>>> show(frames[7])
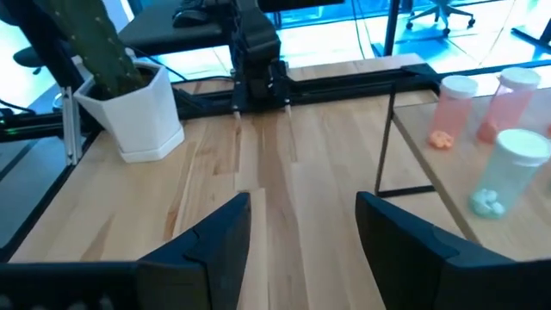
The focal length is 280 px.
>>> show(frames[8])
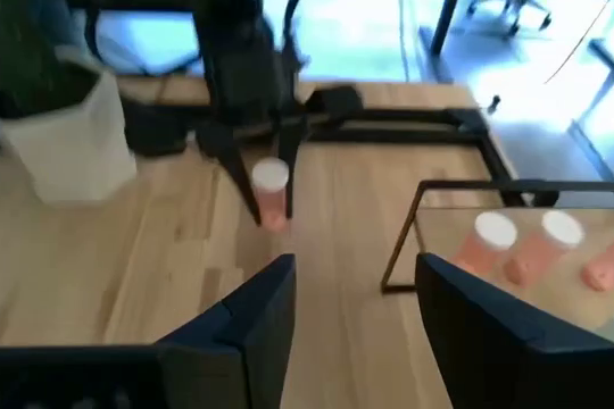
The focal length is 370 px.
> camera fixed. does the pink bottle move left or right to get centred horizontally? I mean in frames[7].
Left.
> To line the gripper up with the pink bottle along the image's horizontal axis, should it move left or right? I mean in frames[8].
Right.
